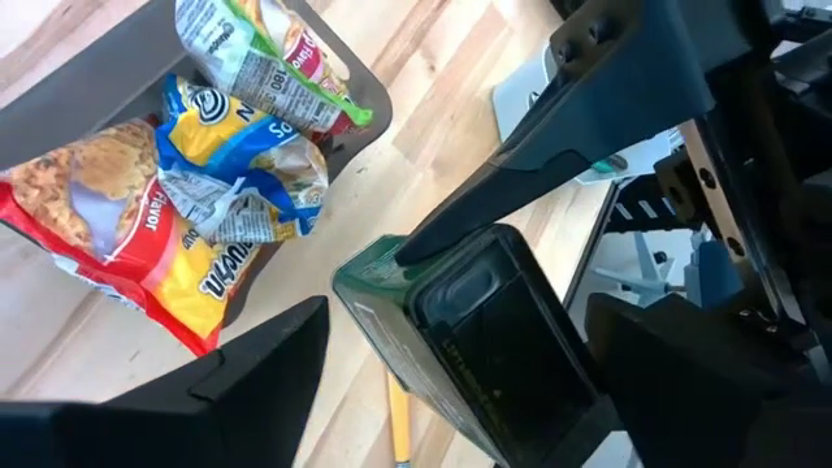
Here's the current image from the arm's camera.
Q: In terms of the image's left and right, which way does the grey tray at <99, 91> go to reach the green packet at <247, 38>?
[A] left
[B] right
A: B
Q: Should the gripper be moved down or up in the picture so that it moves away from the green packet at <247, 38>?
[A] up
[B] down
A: B
